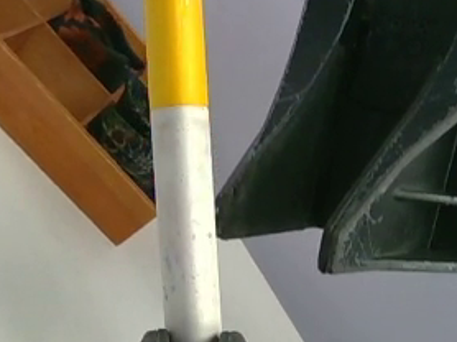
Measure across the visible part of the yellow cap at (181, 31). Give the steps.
Physical size: about 1.2 cm
Endpoints: (147, 33), (203, 30)
Size in the image = sqrt((203 - 147)^2 + (33 - 30)^2) = 56 px
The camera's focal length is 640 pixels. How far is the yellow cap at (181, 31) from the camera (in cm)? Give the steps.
Depth = focal length * physical size / size in the image = 640 * 1.2 / 56 = 13.7 cm
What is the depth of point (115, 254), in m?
0.52
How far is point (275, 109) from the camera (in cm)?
22.3
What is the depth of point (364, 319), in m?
0.76
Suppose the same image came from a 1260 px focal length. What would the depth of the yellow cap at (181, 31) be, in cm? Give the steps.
Depth = focal length * physical size / size in the image = 1260 * 1.2 / 56 = 27.0 cm
